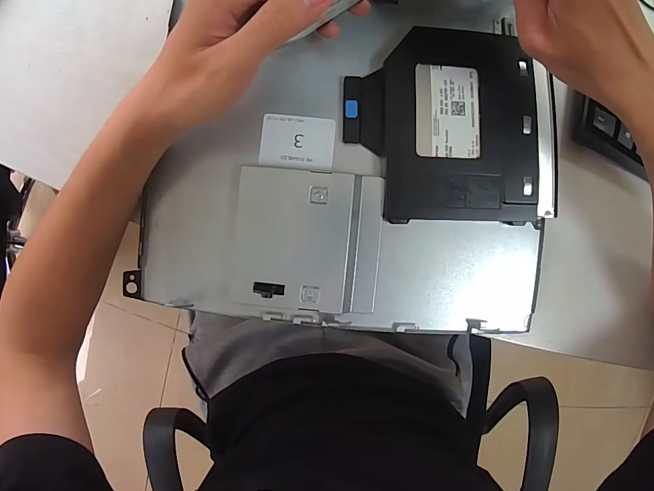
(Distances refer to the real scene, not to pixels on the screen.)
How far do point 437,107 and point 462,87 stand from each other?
0.080 feet

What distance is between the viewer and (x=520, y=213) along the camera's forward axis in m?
0.263

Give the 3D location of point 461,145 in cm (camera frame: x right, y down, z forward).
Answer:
(9.1, -6.4, 25.9)

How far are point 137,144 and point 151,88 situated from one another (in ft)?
0.116

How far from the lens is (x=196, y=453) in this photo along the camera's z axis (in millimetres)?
512

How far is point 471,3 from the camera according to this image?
9.74 inches

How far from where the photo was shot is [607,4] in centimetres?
12.4

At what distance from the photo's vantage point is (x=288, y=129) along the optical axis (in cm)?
27.3

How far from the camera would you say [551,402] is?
1.595ft

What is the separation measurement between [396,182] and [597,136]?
0.576 feet

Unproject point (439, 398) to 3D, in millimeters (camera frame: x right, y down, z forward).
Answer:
(137, 188, 463)

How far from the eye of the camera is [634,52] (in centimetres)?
14.0

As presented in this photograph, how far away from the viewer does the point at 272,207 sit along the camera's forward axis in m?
0.262

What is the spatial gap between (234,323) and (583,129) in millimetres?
461

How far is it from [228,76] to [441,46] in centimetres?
15.8

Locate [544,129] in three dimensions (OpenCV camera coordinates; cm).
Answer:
(15.6, -7.6, 25.3)

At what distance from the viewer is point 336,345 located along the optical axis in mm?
491
